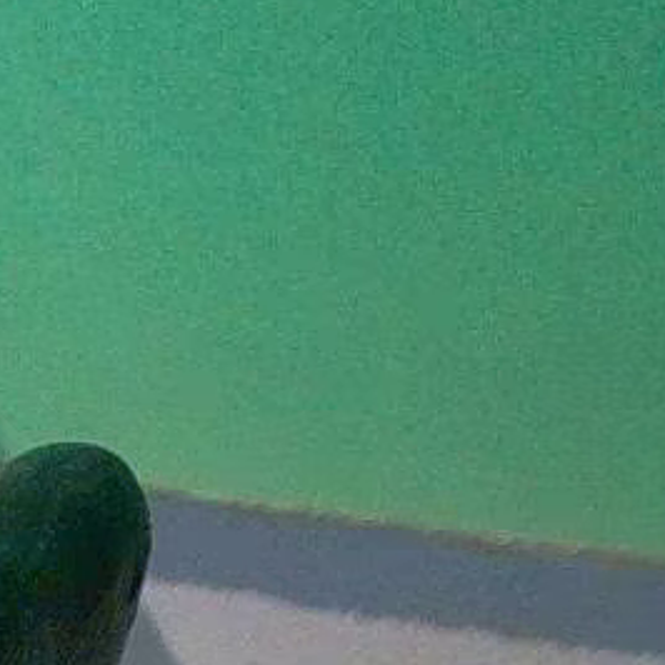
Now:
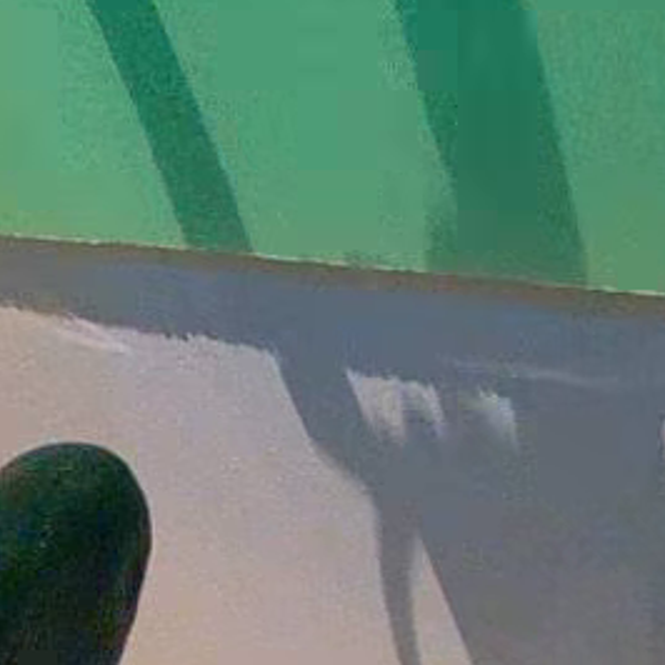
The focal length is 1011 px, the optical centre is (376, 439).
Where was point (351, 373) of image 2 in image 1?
hidden
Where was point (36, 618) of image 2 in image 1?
on the gripper
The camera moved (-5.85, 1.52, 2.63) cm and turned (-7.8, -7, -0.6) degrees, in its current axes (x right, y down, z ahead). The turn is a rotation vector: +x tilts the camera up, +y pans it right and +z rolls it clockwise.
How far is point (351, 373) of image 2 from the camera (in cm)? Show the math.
In image 1: hidden, so can't triangulate
Depth by eye ≈ 27.8 cm
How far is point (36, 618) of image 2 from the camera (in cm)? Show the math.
In image 1: it moves with the camera, so can't triangulate
Depth by eye ≈ 7.5 cm
